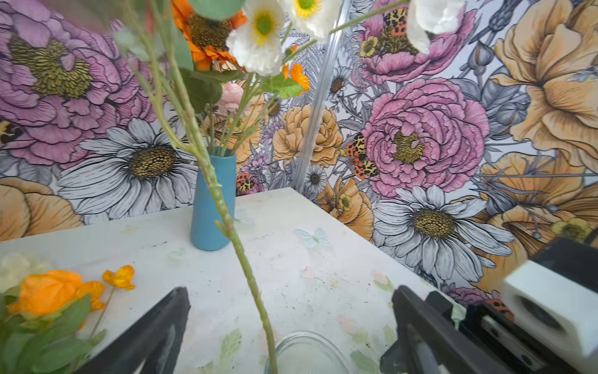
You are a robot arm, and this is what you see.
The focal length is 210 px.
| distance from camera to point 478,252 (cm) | 56.2 |
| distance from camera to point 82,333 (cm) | 29.9 |
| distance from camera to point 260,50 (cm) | 17.3 |
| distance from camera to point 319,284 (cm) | 48.2 |
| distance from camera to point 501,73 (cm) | 50.0 |
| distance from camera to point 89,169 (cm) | 45.6 |
